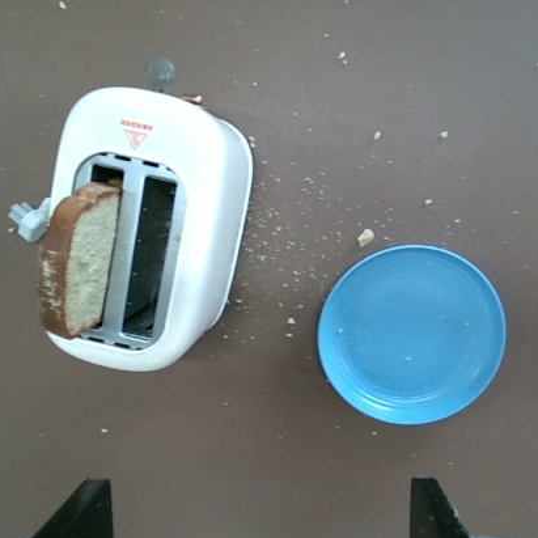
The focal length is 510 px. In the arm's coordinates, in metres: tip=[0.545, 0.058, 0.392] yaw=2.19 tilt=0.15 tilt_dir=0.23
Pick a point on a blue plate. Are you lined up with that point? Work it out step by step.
Blue plate: pixel (411, 337)
Where the gripper would land: (307, 272)
Gap right in the image ≈ 0.114 m
Gap up in the image ≈ -0.073 m
Image right, in the arm's axes = (cos(yaw), sin(yaw)) = (cos(2.19), sin(2.19)) = (-0.580, 0.814)
Image up, in the arm's axes = (-sin(yaw), cos(yaw)) = (-0.814, -0.580)
Move = gap right × image right + gap up × image up = 0.114 × (-0.580, 0.814) + (-0.073) × (-0.814, -0.580) = (-0.007, 0.135) m
New position = tip + move = (0.545, 0.058) + (-0.007, 0.135) = (0.538, 0.193) m
Distance to move = √((-0.007)² + 0.135²) = 0.135 m
Lined up (within 0.02 m)? 0.135 ≥ 0.02, so no
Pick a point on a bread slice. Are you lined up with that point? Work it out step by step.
Bread slice: pixel (76, 251)
Where the gripper would land: (307, 272)
Gap right in the image ≈ -0.144 m
Gap up in the image ≈ 0.053 m
Image right, in the arm's axes = (cos(yaw), sin(yaw)) = (cos(2.19), sin(2.19)) = (-0.580, 0.814)
Image up, in the arm's axes = (-sin(yaw), cos(yaw)) = (-0.814, -0.580)
Move = gap right × image right + gap up × image up = -0.144 × (-0.580, 0.814) + 0.053 × (-0.814, -0.580) = (0.040, -0.148) m
New position = tip + move = (0.545, 0.058) + (0.040, -0.148) = (0.585, -0.090) m
Distance to move = √(0.040² + (-0.148)²) = 0.153 m
Lined up (within 0.02 m)? 0.153 ≥ 0.02, so no
